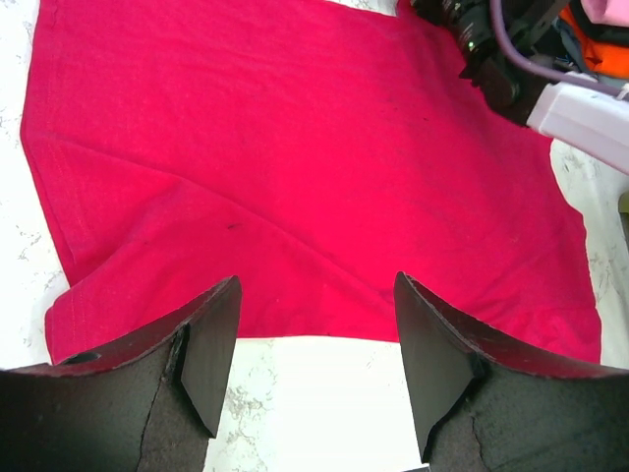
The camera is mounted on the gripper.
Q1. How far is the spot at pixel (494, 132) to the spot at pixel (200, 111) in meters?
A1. 0.395

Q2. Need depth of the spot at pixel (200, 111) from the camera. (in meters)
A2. 0.380

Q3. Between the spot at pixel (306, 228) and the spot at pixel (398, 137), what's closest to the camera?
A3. spot at pixel (306, 228)

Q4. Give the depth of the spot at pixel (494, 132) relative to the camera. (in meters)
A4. 0.534

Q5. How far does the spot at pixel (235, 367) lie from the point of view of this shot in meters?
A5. 0.328

